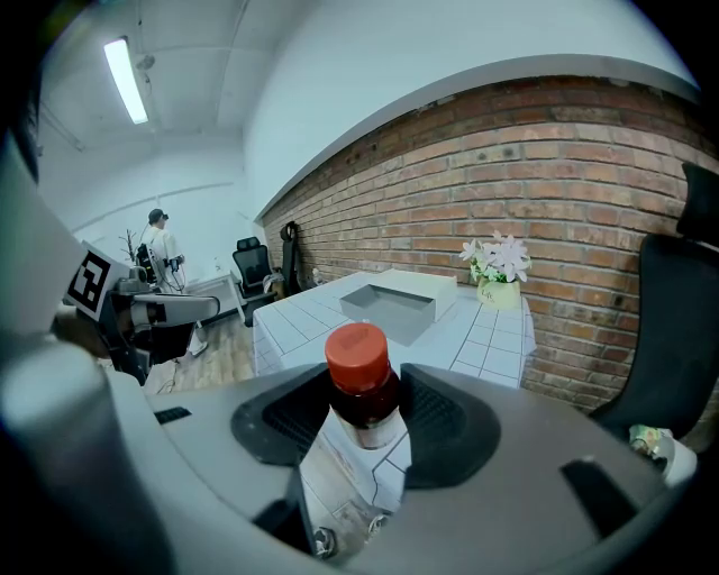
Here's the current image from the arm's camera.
Give me the range from the camera to the small bottle at (361,371). Measure in inches.
3.1
Length of the straight line joining the small bottle at (361,371) and the box at (394,302) in inches?
17.5
The point at (243,266) is how far from the camera in inches?
84.1
What's the distance from my viewpoint to the box at (394,302) in inches?
20.2
The point at (492,201) and the point at (412,149): which one is nearer to the camera?
point at (492,201)
